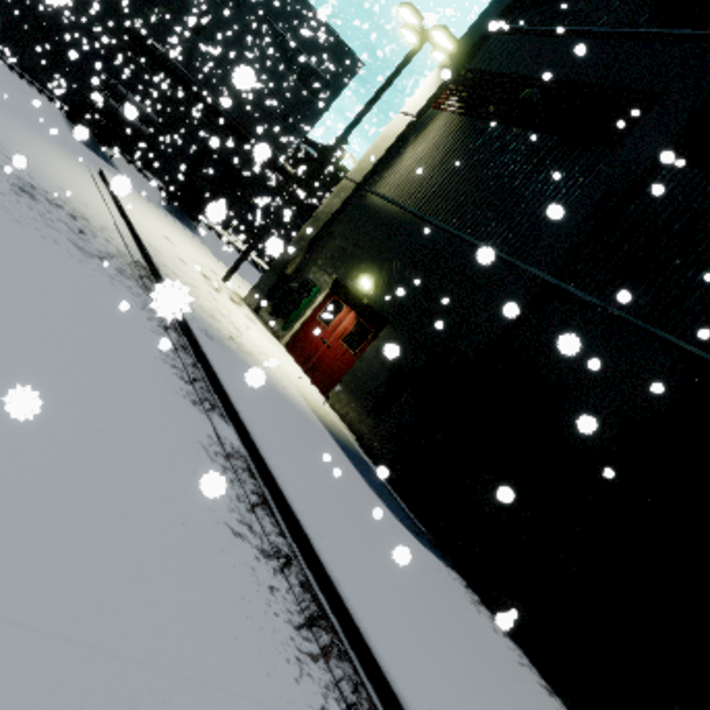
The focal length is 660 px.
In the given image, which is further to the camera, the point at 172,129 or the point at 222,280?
the point at 172,129

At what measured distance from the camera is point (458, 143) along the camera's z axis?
17376 mm

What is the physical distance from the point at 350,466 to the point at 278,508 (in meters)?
4.04

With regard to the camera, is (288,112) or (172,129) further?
(288,112)

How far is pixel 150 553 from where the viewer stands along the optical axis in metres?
5.08

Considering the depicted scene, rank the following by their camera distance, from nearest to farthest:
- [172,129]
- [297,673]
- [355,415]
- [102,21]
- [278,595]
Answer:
[297,673]
[278,595]
[355,415]
[102,21]
[172,129]

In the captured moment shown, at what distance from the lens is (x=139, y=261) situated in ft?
46.4

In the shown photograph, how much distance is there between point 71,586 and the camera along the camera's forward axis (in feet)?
13.3

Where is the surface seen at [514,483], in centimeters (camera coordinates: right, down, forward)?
(254, 206, 1162)

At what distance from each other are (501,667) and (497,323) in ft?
21.1

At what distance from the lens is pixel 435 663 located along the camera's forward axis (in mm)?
7028

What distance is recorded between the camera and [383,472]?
9.31 meters

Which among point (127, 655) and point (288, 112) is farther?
point (288, 112)

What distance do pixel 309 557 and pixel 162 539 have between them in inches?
83.0

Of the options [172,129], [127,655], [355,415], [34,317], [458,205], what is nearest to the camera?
[127,655]

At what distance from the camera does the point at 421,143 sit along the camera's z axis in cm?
1851

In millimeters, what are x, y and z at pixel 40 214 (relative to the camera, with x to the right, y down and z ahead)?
(-5816, -2601, 11378)

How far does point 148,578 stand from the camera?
481 cm

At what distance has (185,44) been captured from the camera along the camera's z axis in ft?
127

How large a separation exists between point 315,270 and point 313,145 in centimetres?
4110

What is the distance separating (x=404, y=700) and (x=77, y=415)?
3734 millimetres

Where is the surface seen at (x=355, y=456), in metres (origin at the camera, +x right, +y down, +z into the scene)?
(-0.08, 1.86, 12.78)

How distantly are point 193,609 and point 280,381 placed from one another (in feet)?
28.4
